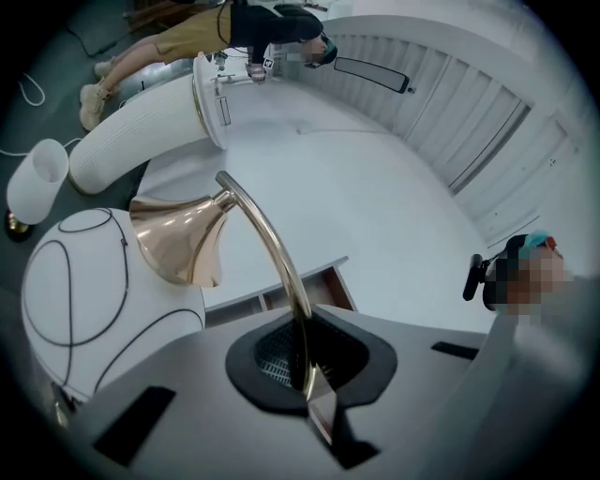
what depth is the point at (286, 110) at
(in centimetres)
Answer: 118.2cm
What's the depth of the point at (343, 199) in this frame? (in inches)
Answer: 27.2in
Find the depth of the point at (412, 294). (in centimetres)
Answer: 50.9cm
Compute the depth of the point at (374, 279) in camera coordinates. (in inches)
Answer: 20.7in
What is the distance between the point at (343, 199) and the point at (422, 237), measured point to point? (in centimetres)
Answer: 50.2cm
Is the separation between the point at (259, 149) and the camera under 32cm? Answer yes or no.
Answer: No
